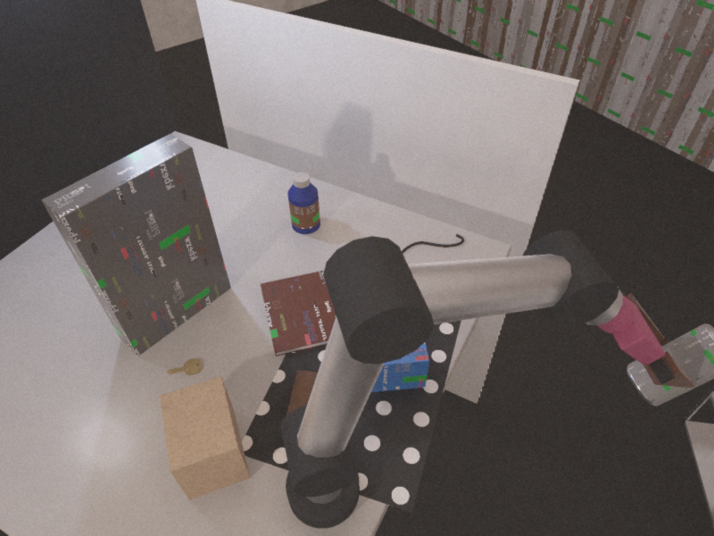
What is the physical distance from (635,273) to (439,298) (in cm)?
204.0

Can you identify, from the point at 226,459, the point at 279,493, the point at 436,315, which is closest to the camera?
the point at 436,315

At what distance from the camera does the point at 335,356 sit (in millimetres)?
477

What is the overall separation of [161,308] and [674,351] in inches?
29.59

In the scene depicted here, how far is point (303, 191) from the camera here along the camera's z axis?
993 mm

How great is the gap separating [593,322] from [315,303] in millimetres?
464

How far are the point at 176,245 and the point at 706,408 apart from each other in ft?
5.91

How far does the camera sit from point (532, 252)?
0.59m

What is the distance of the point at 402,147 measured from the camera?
4.079ft

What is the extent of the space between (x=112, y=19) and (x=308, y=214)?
21.39 inches

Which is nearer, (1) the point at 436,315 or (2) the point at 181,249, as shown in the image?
(1) the point at 436,315

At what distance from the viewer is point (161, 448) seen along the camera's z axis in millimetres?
765

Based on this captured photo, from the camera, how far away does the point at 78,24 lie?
993mm

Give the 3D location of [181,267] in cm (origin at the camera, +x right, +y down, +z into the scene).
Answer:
(-27.4, -0.1, 84.4)

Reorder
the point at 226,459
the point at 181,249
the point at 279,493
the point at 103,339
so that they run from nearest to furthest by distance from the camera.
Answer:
the point at 226,459 → the point at 279,493 → the point at 181,249 → the point at 103,339

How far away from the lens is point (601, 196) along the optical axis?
8.288ft

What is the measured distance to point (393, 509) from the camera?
1579mm

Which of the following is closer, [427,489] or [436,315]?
[436,315]

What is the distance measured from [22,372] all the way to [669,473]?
1.74m

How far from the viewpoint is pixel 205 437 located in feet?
2.21

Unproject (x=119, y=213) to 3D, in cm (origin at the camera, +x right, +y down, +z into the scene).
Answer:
(-31.2, -7.2, 70.6)

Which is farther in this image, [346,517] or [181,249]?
[181,249]

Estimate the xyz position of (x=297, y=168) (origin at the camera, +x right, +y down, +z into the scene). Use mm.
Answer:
(-161, -270, 1463)
